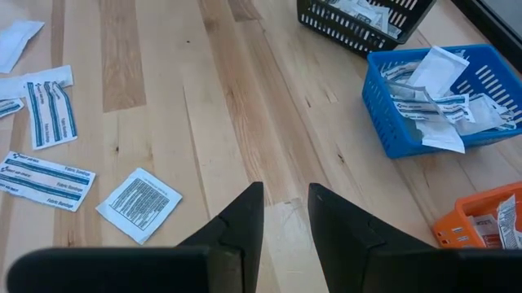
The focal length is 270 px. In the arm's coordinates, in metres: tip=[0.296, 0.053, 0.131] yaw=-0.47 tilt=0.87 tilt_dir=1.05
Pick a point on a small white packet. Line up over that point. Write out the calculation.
Small white packet: at (136, 207)
Spot straight below the gripper: (265, 245)
Gap right in the image ≈ -0.115 m
Gap up in the image ≈ 0.030 m
Image right, in the arm's axes = (cos(yaw), sin(yaw)) = (cos(-0.47), sin(-0.47)) = (0.892, -0.453)
Image up, in the arm's axes = (-sin(yaw), cos(yaw)) = (0.453, 0.892)
Move = gap right × image right + gap up × image up = -0.115 × (0.892, -0.453) + 0.030 × (0.453, 0.892) = (-0.089, 0.079) m
New position = tip + move = (0.296, 0.053) + (-0.089, 0.079) = (0.207, 0.132) m
Distance to move = √((-0.089)² + 0.079²) = 0.119 m
Lined up already (within 0.02 m)? 0.119 ≥ 0.02, so no
